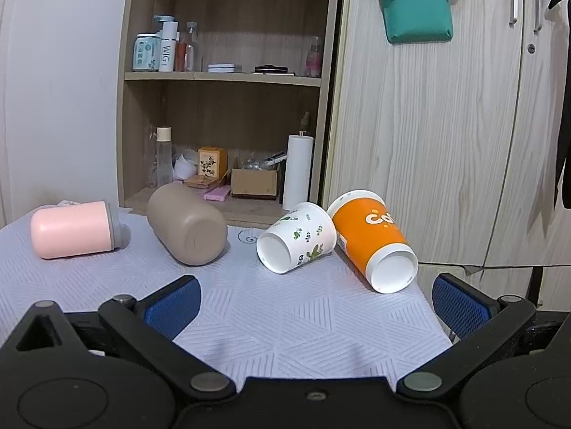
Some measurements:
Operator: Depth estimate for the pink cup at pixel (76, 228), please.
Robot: 36.1 cm.
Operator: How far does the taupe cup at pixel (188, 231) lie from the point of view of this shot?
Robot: 38.5 cm.
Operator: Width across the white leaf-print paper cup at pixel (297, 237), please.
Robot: 6.2 cm.
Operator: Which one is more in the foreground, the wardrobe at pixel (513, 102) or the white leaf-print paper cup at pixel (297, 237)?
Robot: The white leaf-print paper cup.
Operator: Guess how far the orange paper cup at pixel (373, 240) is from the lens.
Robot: 40.8 cm.
